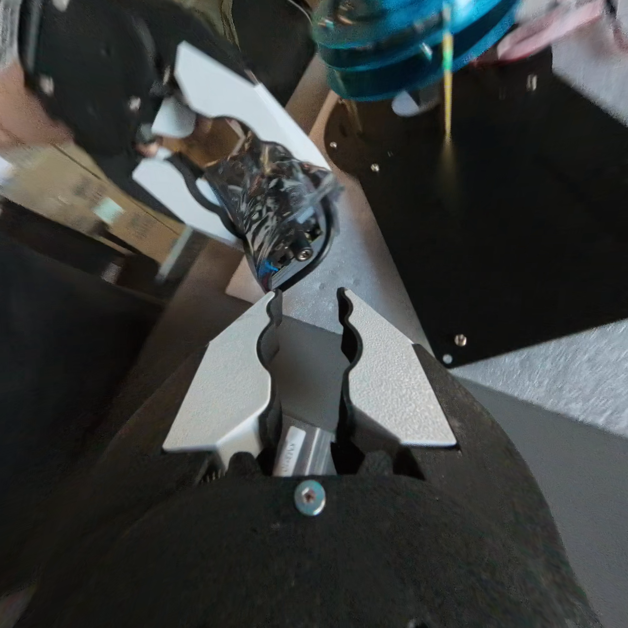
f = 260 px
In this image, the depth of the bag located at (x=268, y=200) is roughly 6.5 in.
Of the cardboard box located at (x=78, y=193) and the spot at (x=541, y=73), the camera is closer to the spot at (x=541, y=73).
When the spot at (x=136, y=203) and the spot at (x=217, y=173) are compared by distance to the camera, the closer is the spot at (x=217, y=173).
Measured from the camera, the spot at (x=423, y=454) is 2.4 in away.
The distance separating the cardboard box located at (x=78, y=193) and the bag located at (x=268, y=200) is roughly 90.4 in.
